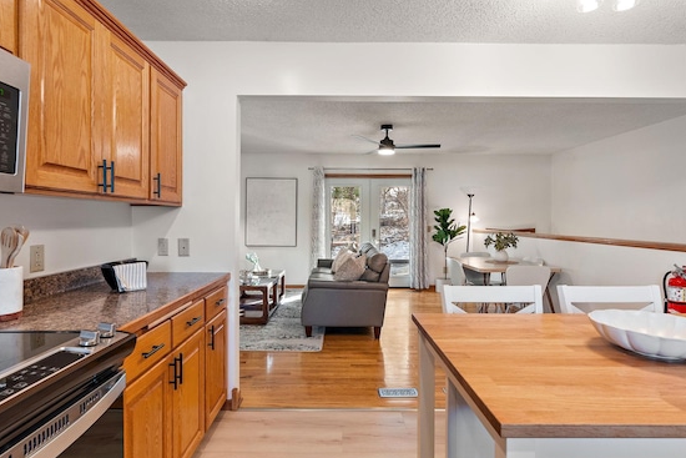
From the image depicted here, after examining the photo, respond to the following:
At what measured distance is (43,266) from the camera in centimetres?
178

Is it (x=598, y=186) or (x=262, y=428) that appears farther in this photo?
(x=598, y=186)

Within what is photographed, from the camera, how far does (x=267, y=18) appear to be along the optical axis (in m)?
2.22

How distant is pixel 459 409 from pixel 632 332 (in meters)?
0.62

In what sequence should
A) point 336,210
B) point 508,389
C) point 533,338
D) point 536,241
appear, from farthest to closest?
point 336,210
point 536,241
point 533,338
point 508,389

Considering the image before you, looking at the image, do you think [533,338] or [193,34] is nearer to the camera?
[533,338]

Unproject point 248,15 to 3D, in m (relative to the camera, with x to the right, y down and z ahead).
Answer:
(-0.55, -1.25, 2.19)

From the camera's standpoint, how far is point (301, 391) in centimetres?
280

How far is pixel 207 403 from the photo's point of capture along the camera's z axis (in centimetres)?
209

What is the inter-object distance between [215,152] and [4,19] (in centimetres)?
139

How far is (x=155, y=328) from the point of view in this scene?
4.82 ft

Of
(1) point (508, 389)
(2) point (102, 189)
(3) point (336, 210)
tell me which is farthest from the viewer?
(3) point (336, 210)

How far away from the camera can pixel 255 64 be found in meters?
2.52

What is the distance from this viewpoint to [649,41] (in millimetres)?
2507

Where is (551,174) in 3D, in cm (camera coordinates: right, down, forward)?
(381, -101, 700)

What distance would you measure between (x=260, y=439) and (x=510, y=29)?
9.47ft

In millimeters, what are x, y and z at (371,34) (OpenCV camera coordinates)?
(178, -1244, 2409)

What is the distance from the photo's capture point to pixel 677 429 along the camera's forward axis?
76cm

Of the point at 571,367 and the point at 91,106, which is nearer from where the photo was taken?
the point at 571,367

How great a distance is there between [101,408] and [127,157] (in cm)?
123

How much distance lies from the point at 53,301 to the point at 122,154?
73 centimetres

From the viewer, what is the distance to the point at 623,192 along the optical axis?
17.4 feet

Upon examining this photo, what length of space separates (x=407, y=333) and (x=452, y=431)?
9.39ft
